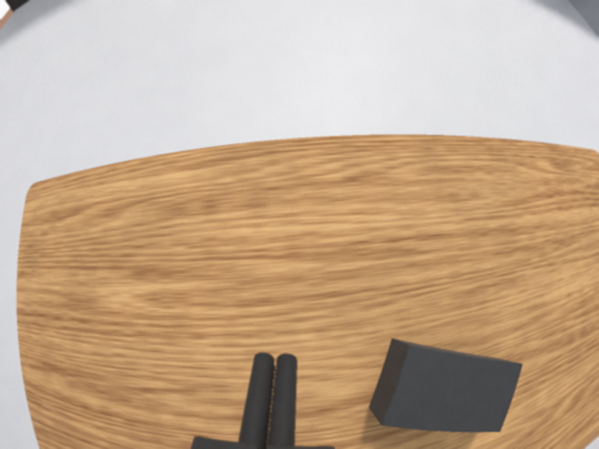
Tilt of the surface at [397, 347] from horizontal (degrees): 90
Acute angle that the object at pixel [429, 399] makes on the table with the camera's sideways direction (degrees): 17
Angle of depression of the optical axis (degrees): 75
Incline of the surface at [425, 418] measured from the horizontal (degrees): 0
